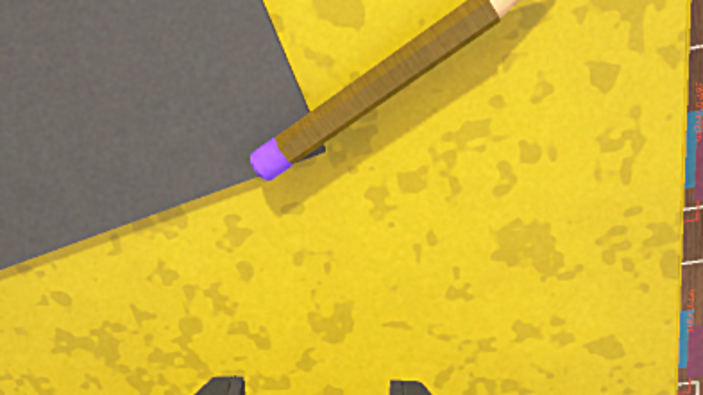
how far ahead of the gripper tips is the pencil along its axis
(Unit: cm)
Roughly 7.9 centimetres

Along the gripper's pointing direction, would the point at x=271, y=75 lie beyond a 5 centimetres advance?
Yes

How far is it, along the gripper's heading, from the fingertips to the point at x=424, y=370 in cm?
Roughly 9.1 centimetres

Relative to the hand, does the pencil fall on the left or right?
Right

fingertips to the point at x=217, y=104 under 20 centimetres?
Yes

